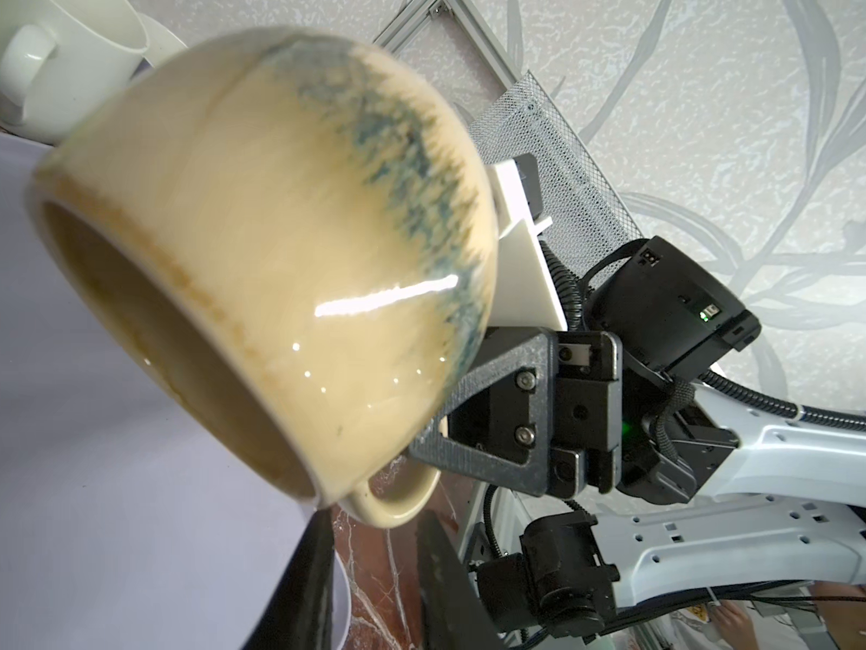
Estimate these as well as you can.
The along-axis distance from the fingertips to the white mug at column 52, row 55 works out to 201 millimeters.
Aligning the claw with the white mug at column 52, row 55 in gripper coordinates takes 191 millimeters left and 124 millimeters up.
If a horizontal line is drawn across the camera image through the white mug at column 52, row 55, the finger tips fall below it.
